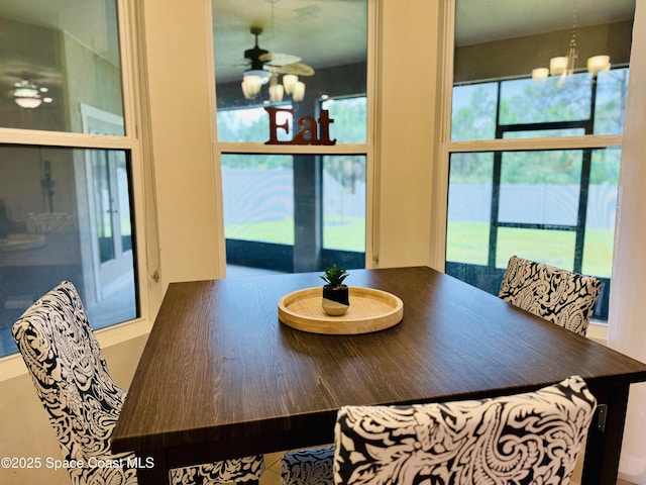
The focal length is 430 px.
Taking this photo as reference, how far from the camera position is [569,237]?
2.33 metres

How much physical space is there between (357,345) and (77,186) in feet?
5.22

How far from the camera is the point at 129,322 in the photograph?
226 cm

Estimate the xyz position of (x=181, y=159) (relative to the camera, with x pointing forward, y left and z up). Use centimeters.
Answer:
(231, 76, 45)

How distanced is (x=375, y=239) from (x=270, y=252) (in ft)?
2.26

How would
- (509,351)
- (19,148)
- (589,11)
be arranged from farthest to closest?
1. (589,11)
2. (19,148)
3. (509,351)

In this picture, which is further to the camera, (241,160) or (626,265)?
(241,160)

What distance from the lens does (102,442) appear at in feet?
3.84

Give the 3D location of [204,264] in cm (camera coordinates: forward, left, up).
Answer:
(246, 68, -12)

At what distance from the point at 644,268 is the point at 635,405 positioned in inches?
23.7

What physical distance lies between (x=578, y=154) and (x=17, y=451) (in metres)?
2.90

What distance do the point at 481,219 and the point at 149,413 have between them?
2217mm

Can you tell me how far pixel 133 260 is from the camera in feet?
7.55

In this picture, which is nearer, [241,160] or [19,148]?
[19,148]

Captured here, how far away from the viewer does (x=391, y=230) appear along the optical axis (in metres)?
2.74

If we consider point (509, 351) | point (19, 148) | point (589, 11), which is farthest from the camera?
point (589, 11)

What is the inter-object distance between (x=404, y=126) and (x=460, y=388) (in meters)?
2.00

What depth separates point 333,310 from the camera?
1.38m

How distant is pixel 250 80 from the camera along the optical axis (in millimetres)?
2492

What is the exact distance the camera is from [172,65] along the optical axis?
222 centimetres

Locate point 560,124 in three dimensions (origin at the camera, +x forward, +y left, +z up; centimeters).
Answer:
(226, -125, 62)

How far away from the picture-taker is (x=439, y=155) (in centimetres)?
262

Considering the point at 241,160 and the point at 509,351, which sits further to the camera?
the point at 241,160
